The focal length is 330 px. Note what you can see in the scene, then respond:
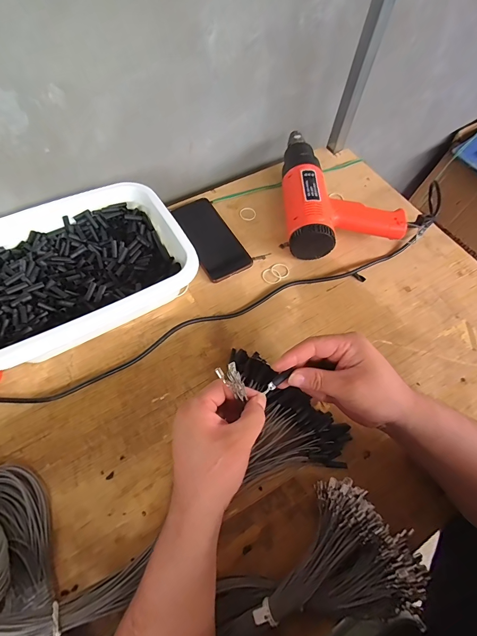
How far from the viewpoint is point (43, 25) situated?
37.9cm

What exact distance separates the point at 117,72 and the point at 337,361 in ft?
1.587

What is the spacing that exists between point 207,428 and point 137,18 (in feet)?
1.671

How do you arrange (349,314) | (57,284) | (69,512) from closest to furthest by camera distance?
(69,512)
(57,284)
(349,314)

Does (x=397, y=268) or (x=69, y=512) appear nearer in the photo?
(x=69, y=512)

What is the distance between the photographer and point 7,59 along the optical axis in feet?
1.247

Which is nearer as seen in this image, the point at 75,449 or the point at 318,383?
the point at 318,383

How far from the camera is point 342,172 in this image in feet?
2.119

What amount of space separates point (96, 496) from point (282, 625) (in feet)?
0.765

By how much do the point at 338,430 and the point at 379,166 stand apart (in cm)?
91.3

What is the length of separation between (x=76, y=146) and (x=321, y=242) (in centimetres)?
40.1

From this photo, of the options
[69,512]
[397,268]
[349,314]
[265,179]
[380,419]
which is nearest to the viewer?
[380,419]

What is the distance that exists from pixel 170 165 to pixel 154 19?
21.4cm

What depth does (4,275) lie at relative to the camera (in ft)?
1.421

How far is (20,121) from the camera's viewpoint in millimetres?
432

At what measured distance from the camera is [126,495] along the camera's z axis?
0.375 meters

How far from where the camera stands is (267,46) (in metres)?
0.541

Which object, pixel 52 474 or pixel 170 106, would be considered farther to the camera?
pixel 170 106

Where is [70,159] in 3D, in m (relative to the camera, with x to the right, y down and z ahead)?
(-0.260, -0.245, 0.505)

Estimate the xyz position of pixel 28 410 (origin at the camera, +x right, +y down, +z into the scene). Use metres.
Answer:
(-0.265, 0.116, 0.413)

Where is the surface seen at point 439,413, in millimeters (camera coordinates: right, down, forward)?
(204, 97, 331)

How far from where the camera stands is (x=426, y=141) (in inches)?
43.16

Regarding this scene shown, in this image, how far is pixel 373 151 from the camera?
0.966 meters
